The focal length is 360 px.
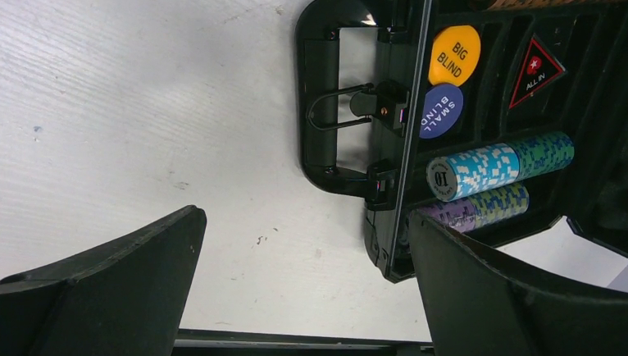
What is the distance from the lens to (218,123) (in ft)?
0.768

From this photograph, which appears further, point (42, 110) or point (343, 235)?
point (343, 235)

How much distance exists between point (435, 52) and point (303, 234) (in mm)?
180

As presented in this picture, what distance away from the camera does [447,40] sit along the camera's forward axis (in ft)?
0.827

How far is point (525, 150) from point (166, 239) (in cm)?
30.6

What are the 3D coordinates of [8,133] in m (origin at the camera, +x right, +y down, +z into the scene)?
(-0.167, -0.024, 0.193)

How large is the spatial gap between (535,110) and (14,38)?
388 millimetres

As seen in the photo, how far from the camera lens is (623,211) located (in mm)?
337

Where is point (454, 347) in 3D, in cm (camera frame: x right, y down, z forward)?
(3.9, 4.7, 9.8)

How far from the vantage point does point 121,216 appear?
0.793 ft

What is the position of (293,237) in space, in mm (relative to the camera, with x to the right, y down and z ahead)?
(-18, 52, 310)

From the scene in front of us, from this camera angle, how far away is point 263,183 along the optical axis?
0.270 metres

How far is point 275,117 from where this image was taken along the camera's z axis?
0.810 ft

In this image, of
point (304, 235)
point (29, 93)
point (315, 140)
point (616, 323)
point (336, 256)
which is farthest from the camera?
point (336, 256)

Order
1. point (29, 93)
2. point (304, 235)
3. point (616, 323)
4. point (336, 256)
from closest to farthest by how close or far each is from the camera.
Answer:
point (616, 323) < point (29, 93) < point (304, 235) < point (336, 256)

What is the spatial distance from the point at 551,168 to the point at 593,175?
4.7cm

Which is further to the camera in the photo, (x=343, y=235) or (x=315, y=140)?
(x=343, y=235)

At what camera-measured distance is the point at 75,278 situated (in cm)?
7.4

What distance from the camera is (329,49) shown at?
21.5 cm

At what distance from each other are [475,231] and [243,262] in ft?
0.717

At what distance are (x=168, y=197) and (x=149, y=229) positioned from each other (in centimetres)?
14.4

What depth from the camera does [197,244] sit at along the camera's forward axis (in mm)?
144

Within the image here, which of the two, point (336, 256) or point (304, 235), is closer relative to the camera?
point (304, 235)
